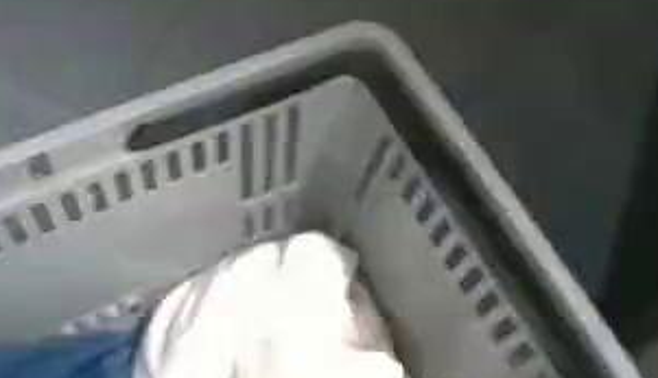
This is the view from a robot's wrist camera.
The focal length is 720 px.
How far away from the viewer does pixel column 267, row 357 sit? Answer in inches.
about 19.2 inches
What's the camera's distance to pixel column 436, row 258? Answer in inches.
about 18.1 inches
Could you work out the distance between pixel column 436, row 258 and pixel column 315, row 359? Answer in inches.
about 4.2 inches
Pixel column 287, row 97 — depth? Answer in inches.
about 18.8 inches
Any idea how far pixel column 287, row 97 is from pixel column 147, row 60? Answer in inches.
about 13.6 inches
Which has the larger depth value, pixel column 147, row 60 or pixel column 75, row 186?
pixel column 147, row 60
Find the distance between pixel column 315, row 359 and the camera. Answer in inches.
about 19.0 inches
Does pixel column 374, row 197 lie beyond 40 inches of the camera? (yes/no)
no
